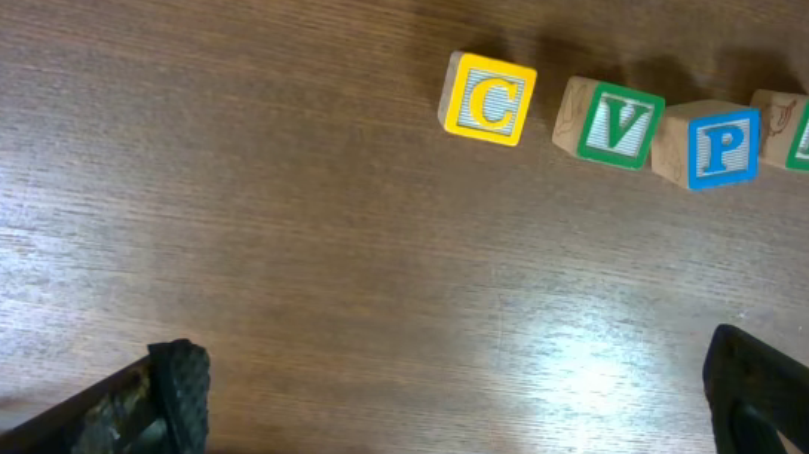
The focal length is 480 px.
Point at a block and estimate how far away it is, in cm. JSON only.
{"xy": [489, 83], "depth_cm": 17.9}
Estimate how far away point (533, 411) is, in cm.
26.5
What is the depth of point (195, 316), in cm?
22.9
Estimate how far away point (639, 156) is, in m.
0.19
